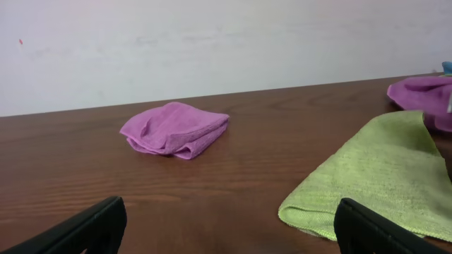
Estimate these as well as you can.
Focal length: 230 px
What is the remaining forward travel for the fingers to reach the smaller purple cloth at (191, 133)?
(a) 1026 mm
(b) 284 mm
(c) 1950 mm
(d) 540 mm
(b) 284 mm
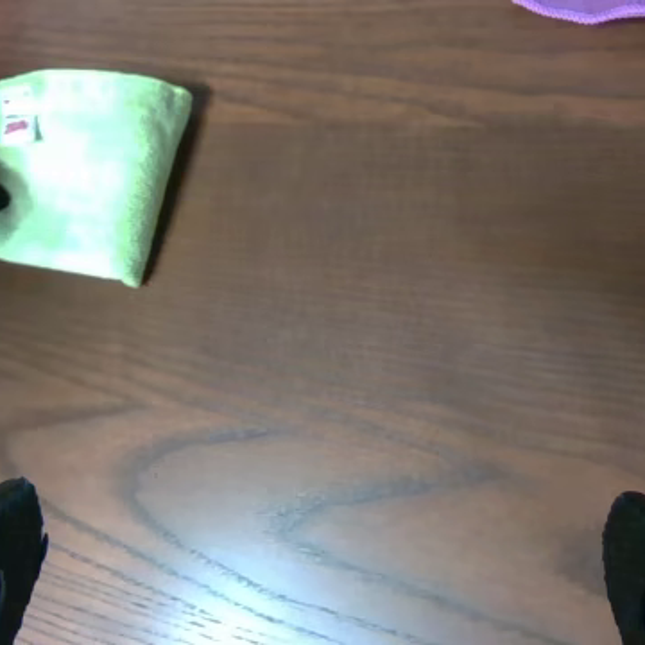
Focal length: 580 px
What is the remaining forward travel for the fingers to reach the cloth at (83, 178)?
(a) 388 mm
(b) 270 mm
(b) 270 mm
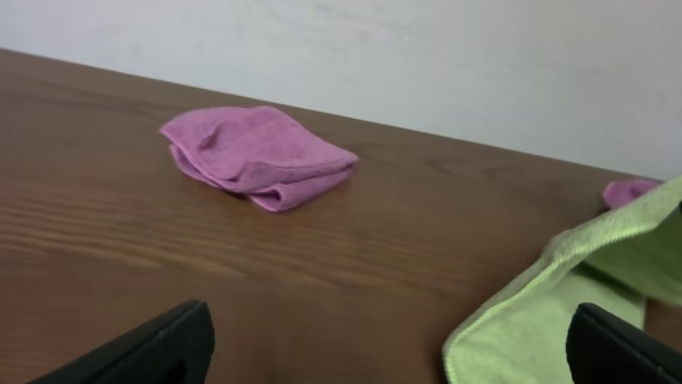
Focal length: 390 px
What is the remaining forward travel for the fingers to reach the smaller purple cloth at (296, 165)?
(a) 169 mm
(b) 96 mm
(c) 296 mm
(c) 296 mm
